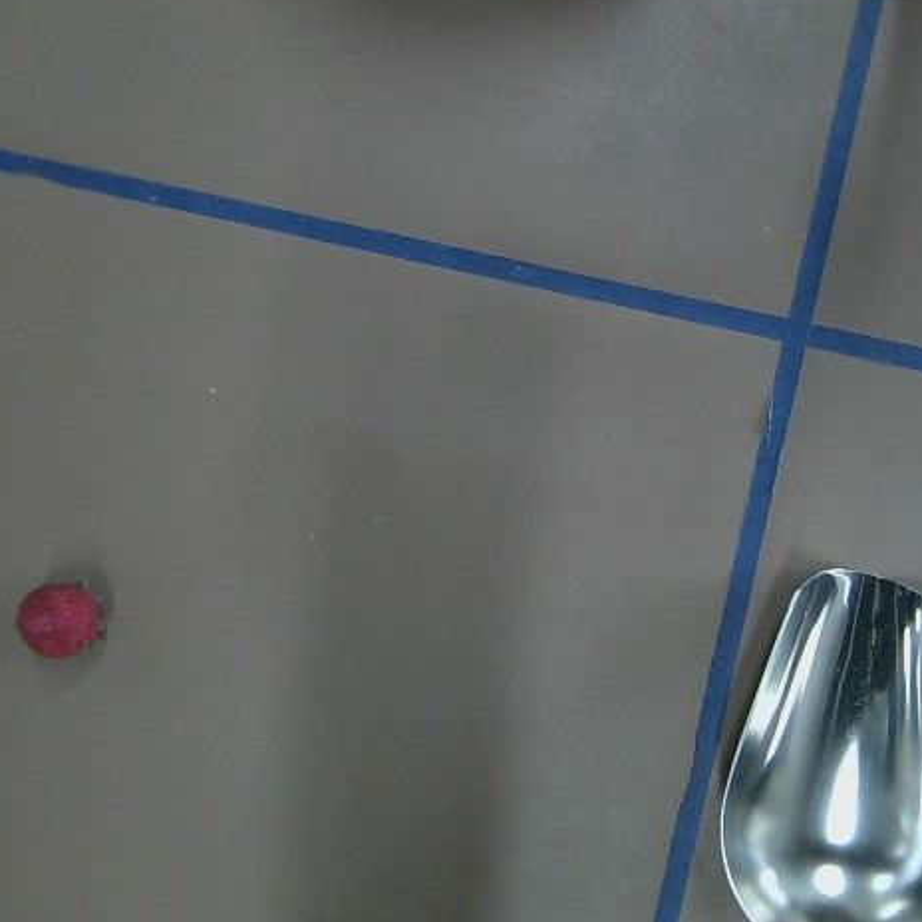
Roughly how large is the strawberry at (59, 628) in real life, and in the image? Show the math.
Real span ≈ 3.0 cm
Opposite edges: (59, 583), (59, 656)
Span in pixels = 656 - 583 = 73 px
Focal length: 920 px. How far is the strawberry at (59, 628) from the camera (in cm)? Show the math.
Depth = focal length · real span / span in pixels = 920 · 3.0 / 73 = 37.8 cm
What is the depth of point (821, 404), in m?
0.395
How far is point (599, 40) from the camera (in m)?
0.404
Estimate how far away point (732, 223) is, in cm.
39.9
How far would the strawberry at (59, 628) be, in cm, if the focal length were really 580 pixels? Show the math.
Depth = focal length · real span / span in pixels = 580 · 3.0 / 73 = 23.8 cm
